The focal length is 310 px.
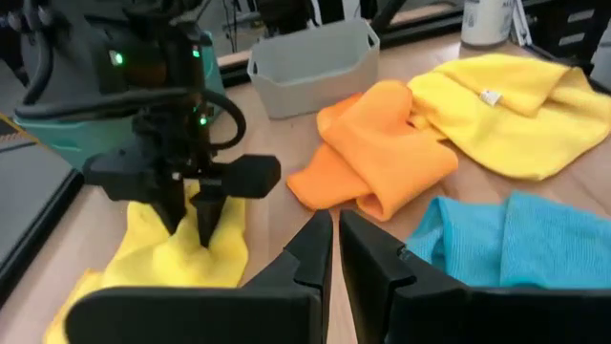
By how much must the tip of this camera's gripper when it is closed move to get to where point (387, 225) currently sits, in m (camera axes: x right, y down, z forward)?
(0.068, 0.030, 0.198)

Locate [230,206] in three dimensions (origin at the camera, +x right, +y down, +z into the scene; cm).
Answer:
(-8.1, 3.3, 32.4)

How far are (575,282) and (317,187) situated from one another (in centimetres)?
22.6

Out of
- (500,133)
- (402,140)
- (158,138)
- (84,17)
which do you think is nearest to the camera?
(84,17)

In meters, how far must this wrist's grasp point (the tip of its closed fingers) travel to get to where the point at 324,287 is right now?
0.045

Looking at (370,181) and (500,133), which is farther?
(500,133)

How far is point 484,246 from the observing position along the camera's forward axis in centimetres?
24.2

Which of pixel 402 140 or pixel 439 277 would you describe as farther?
pixel 402 140

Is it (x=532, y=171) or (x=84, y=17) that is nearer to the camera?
(x=84, y=17)

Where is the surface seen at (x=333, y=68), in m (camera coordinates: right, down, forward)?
(0.046, -0.193, 0.560)

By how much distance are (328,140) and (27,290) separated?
37.4cm

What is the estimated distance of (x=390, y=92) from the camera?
37.3 centimetres

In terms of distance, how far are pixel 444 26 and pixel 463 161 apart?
36.2cm

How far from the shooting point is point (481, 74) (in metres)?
0.401

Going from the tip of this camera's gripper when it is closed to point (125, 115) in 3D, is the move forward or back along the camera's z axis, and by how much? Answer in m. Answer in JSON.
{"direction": "forward", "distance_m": 0.108}

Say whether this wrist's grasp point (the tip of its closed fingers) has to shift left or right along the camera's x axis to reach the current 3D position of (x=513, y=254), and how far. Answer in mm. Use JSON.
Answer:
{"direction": "right", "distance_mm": 142}

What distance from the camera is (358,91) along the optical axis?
464 mm

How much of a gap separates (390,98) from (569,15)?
1.587ft

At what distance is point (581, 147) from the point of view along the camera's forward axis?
12.57 inches

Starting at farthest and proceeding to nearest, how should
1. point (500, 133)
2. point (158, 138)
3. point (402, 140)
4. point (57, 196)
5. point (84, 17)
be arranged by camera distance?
1. point (57, 196)
2. point (500, 133)
3. point (402, 140)
4. point (158, 138)
5. point (84, 17)

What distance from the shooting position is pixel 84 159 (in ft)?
1.333

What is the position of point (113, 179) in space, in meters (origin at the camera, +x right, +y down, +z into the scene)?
(-0.159, 0.003, 0.251)

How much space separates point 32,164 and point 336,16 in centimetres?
264.6

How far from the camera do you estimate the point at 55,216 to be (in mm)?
415

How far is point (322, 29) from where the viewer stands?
52.4cm

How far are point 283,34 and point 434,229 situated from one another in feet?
1.534

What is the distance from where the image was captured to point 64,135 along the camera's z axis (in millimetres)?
368
